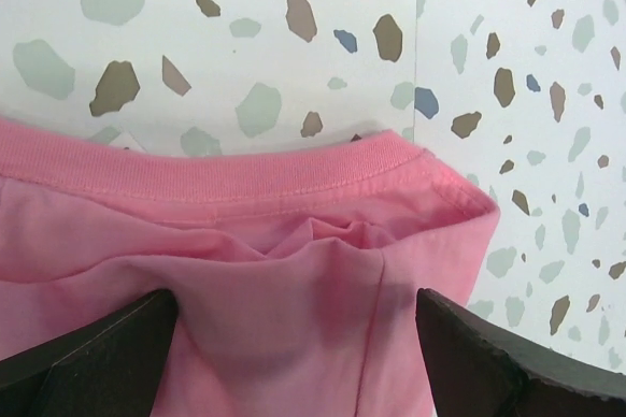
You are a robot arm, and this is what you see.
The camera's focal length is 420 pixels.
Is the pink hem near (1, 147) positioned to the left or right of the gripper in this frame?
Left
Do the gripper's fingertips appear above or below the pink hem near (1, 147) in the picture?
Below
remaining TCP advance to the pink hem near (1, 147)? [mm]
18 millimetres
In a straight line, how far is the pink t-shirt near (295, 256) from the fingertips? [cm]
1.4 centimetres
